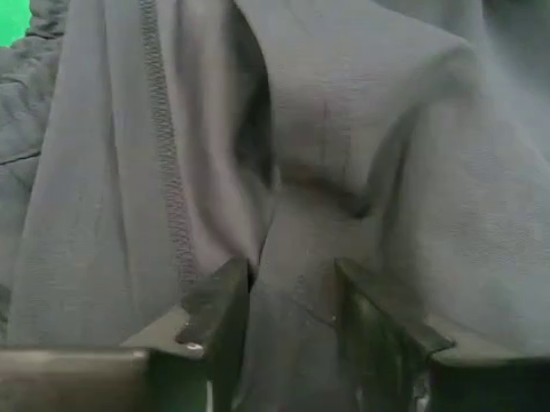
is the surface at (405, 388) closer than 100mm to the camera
Yes
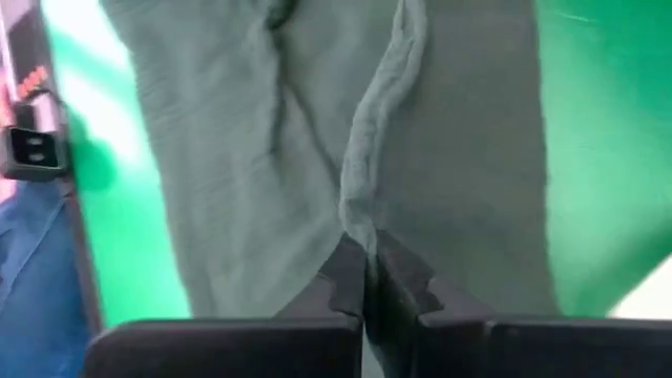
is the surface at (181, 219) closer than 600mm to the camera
Yes
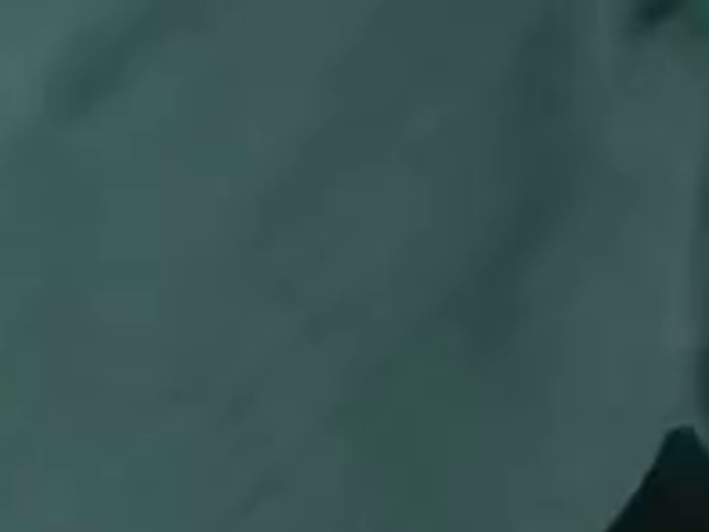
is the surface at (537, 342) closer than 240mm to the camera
Yes
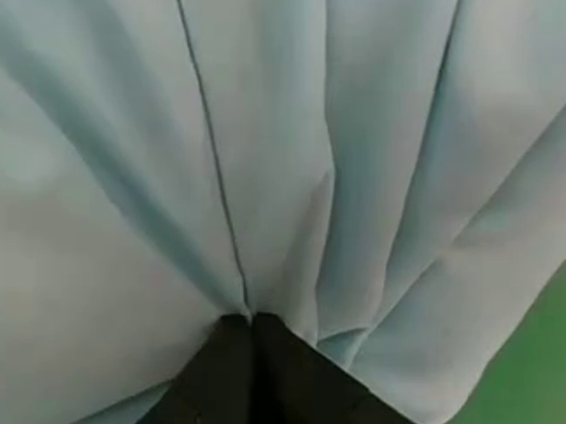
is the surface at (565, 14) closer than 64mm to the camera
No
